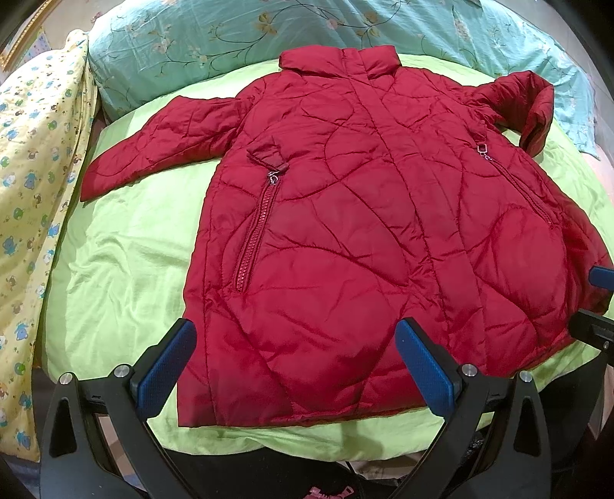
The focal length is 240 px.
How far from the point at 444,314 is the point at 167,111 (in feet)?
1.729

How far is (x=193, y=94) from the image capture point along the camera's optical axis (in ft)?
1.480

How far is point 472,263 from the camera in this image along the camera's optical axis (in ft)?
0.619

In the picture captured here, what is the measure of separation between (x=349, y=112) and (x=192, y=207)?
0.278 m

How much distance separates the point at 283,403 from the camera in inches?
6.31

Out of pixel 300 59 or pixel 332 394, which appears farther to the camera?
pixel 300 59

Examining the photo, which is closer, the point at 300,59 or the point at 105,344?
the point at 105,344

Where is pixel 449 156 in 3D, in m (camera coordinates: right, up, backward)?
(0.205, 0.126, -0.250)

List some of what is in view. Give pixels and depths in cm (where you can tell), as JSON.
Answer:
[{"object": "teal pillow", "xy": [214, 35]}, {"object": "red jacket", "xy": [344, 237], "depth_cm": 22.4}]

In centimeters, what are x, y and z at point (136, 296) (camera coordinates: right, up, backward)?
(-20.5, -5.8, -25.1)

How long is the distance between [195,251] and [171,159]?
220 mm

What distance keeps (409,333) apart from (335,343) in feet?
0.300

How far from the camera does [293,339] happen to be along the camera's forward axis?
179mm

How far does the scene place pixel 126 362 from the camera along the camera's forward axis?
8.35 inches

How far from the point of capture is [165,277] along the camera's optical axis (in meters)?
0.258

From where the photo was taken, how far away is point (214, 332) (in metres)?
0.188

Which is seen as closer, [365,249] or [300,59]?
[365,249]

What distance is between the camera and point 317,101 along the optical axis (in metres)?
0.336
